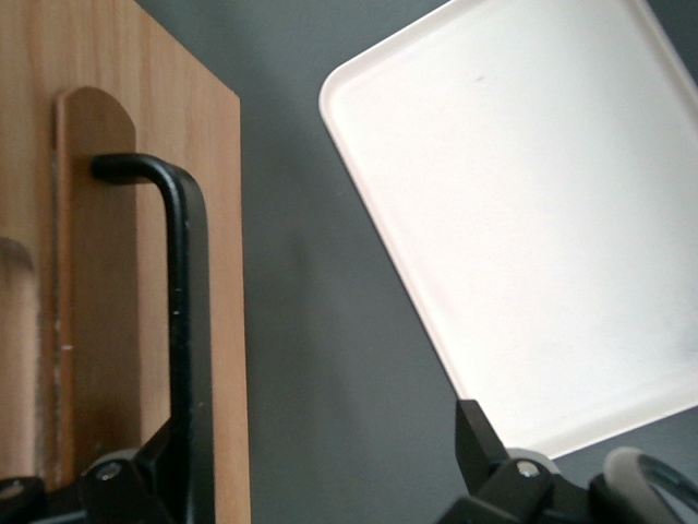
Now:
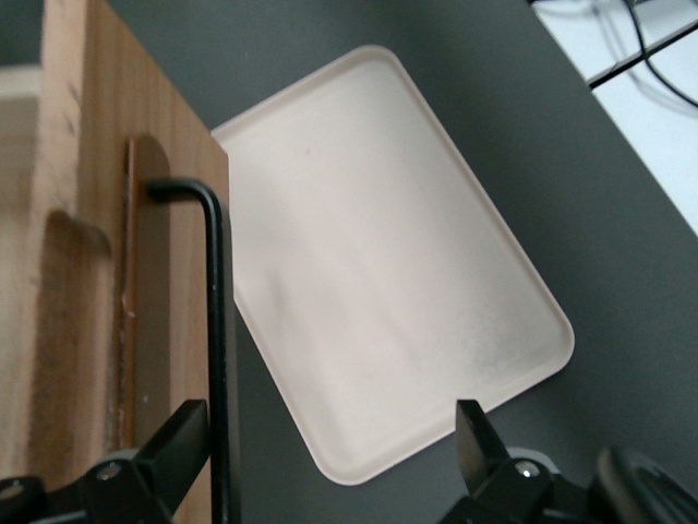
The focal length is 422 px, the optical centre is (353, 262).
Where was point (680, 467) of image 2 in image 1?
out of view
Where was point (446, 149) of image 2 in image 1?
[667, 76]
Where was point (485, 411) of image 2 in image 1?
[688, 402]
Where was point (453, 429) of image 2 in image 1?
[643, 418]
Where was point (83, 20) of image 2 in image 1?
out of view
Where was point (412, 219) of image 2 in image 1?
[613, 169]
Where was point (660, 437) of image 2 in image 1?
out of view
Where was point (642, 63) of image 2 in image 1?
out of view
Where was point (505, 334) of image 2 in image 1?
out of view
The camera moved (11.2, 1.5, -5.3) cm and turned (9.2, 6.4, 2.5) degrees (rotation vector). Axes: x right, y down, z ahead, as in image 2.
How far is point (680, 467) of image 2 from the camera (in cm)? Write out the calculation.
In image 1: out of view, so can't triangulate
Estimated depth ≈ 37.0 cm
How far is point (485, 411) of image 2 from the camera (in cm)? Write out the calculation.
In image 1: (688, 402)
Lens distortion: small
Without the rotation = (688, 402) rotated by (-9.2, -6.4, -2.5) degrees = (642, 453)
Disparity in x = 642 - 485 = 157 px
Pixels from centre = 642 - 353 = 289 px
Depth = (focal length · move right - pixels from centre · move ahead) / disparity = (422 · 11.2 - 289 · (-5.3)) / 157 = (4726.4 - (-1531.7)) / 157 = 6258.1 / 157 = 39.9 cm
